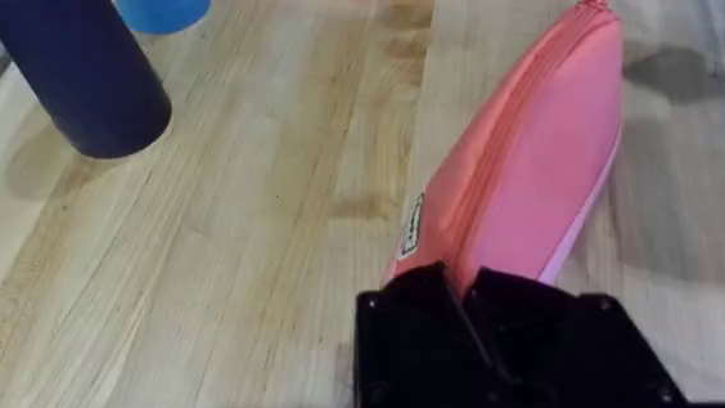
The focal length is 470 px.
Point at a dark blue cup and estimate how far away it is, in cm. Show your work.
Position in the image: (80, 70)
Endpoints: (33, 91), (128, 29)
Span in the image = √((128 - 33)² + (91 - 29)²) = 113 px
Actual span ≈ 6.7 cm
Distance from the camera = focal length × actual span / span in the image = 470 × 6.7 / 113 = 27.9 cm
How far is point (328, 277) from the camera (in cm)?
28.1
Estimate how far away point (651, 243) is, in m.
0.289
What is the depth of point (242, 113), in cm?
33.9
